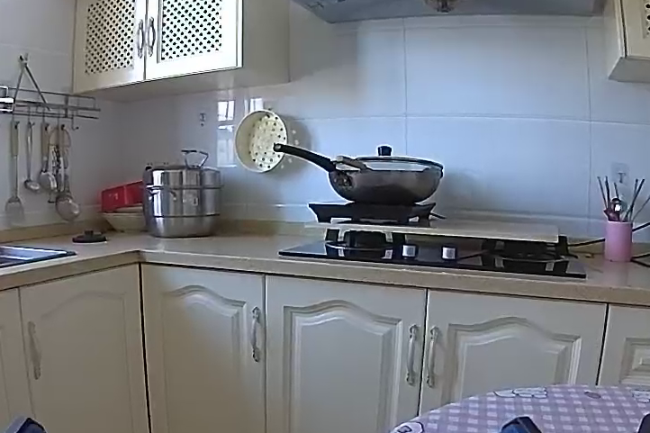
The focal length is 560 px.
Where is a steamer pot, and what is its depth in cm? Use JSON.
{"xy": [183, 202], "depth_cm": 185.5}
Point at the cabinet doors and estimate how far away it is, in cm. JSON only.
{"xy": [345, 392], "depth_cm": 133.0}
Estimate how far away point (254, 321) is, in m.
1.42
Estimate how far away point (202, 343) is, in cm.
151.0
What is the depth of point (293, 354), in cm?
138.0
